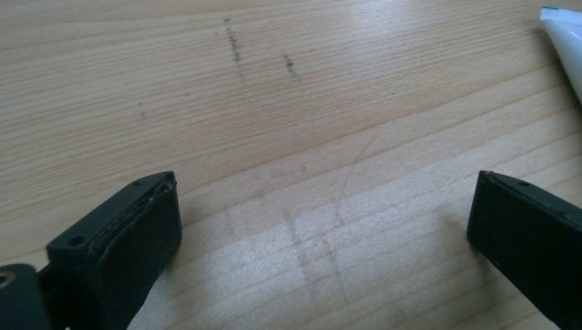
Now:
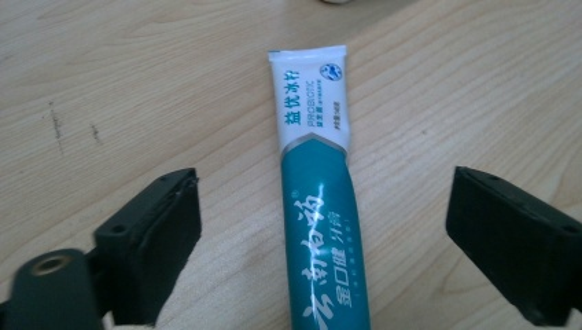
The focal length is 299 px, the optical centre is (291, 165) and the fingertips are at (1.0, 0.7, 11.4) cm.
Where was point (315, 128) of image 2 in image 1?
out of view
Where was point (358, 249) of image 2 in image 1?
out of view
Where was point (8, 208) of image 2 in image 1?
[167, 137]
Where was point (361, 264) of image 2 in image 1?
out of view
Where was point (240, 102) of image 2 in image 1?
[495, 65]
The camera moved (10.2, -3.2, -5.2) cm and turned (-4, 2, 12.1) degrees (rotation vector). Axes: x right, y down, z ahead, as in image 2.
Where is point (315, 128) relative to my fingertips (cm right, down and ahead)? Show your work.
In image 1: out of view, so can't triangulate
Depth by eye ≈ 15.0 cm
Right of the camera = (x − centre x) × depth / focal length = (315 − 291) × 15.0 / 299 = 1.2 cm
Down from the camera = (y − centre y) × depth / focal length = (128 − 165) × 15.0 / 299 = -1.9 cm
From the fingertips = (right, down, depth) − fingertips = (1.2, -1.9, 15.0) − (1.0, 0.7, 11.4) = (0.2, -2.6, 3.6) cm
If I closed now, would that point be between the fingertips? no
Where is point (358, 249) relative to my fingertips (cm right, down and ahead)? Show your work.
In image 1: out of view, so can't triangulate
Depth by eye ≈ 12.6 cm
Right of the camera = (x − centre x) × depth / focal length = (358 − 291) × 12.6 / 299 = 2.8 cm
Down from the camera = (y − centre y) × depth / focal length = (249 − 165) × 12.6 / 299 = 3.5 cm
From the fingertips = (right, down, depth) − fingertips = (2.8, 3.5, 12.6) − (1.0, 0.7, 11.4) = (1.8, 2.8, 1.2) cm
If I closed now, would that point be between the fingertips? no
